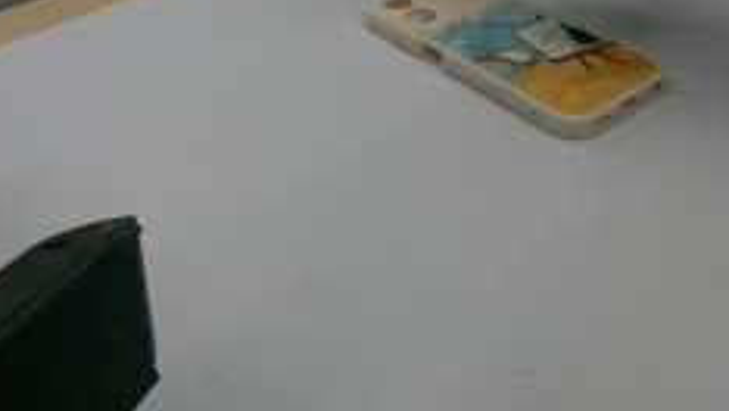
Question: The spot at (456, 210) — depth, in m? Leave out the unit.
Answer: 0.282

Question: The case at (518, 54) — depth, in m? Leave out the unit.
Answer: 0.355

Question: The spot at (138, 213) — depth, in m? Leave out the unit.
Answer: 0.293

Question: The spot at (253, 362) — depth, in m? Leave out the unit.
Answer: 0.231

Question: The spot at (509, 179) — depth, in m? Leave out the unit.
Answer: 0.296

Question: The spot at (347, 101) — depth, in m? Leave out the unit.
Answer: 0.348

